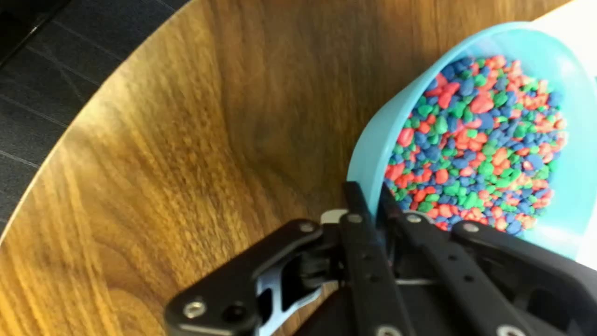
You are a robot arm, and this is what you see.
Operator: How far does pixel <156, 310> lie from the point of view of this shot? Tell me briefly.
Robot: Roughly 7 in from the viewpoint.
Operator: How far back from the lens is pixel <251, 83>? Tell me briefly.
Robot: The camera is 7 in from pixel <251, 83>.
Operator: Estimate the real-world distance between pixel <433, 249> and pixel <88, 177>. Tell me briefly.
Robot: They're about 6 in apart.
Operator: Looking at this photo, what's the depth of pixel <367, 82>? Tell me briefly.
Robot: The depth is 8 in.
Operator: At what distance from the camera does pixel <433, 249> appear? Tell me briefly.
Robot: 4 in or so.
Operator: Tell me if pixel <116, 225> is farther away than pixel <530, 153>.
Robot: Nope
